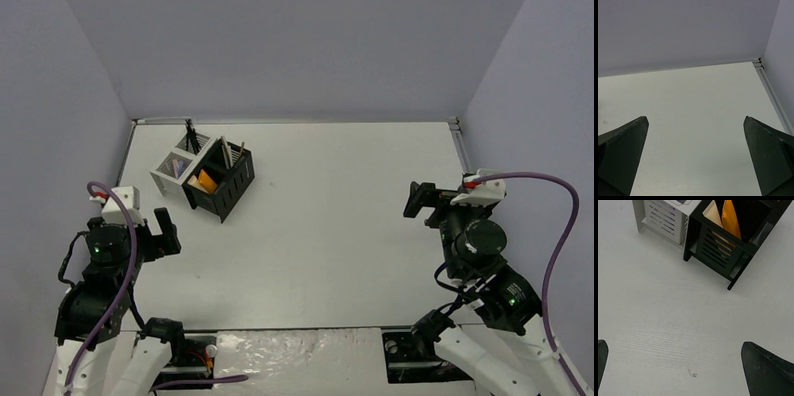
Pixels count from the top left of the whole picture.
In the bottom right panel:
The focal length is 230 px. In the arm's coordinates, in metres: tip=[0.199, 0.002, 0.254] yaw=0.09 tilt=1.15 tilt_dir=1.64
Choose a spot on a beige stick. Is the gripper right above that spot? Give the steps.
Beige stick: pixel (712, 213)
Going straight down, the gripper lands at: (670, 367)
Offset right in the picture ~ 0.053 m
Offset up in the picture ~ 0.207 m
Picture right, in the arm's axes = (cos(yaw), sin(yaw)) = (cos(0.09), sin(0.09)) = (0.996, 0.090)
Picture up, in the arm's axes = (-sin(yaw), cos(yaw)) = (-0.090, 0.996)
Move = offset right * picture right + offset up * picture up = 0.053 * (0.996, 0.090) + 0.207 * (-0.090, 0.996) = (0.034, 0.211) m
Target = tip + move = (0.199, 0.002) + (0.034, 0.211) = (0.233, 0.213) m
Distance to move = sqrt(0.034**2 + 0.211**2) = 0.214 m
Lined up (within 0.02 m)? 0.214 >= 0.02, so no
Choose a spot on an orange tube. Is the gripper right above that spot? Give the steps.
Orange tube: pixel (731, 215)
Going straight down, the gripper lands at: (670, 367)
Offset right in the picture ~ 0.083 m
Offset up in the picture ~ 0.214 m
Picture right, in the arm's axes = (cos(yaw), sin(yaw)) = (cos(0.09), sin(0.09)) = (0.996, 0.090)
Picture up, in the arm's axes = (-sin(yaw), cos(yaw)) = (-0.090, 0.996)
Move = offset right * picture right + offset up * picture up = 0.083 * (0.996, 0.090) + 0.214 * (-0.090, 0.996) = (0.063, 0.221) m
Target = tip + move = (0.199, 0.002) + (0.063, 0.221) = (0.262, 0.223) m
Distance to move = sqrt(0.063**2 + 0.221**2) = 0.230 m
Lined up (within 0.02 m)? 0.230 >= 0.02, so no
